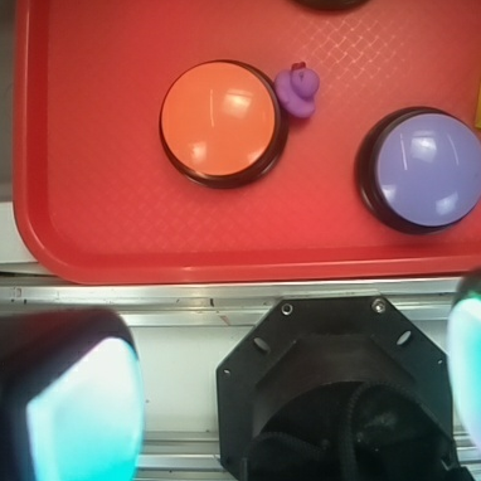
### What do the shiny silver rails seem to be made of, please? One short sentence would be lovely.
They seem to be made of metal.

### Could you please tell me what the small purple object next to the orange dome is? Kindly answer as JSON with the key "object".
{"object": "toy duck"}

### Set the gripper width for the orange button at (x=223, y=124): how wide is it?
3.0 inches

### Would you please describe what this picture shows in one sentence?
The picture looks down on a red tray holding an orange button, a purple button and a small purple toy duck, with silver rails, a black plate and glowing cyan gripper fingers near the bottom.

